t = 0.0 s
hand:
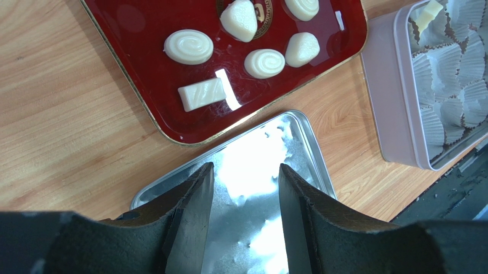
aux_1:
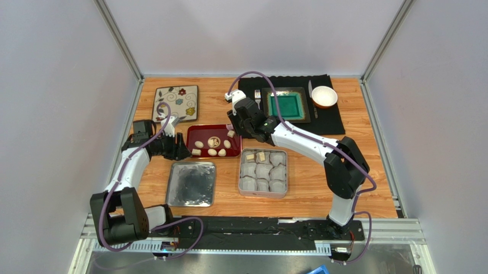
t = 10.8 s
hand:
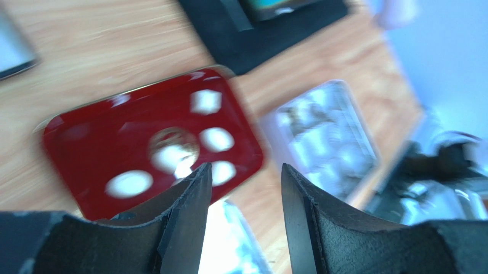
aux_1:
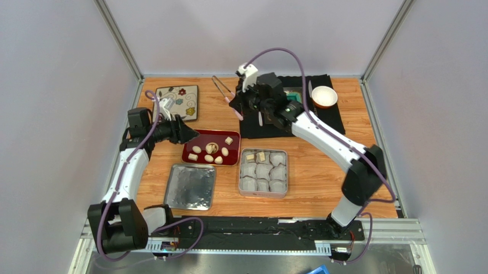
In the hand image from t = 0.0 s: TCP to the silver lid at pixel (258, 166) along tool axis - 5.7 centimeters
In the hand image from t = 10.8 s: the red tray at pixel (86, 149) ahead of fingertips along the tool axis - 7.5 centimeters
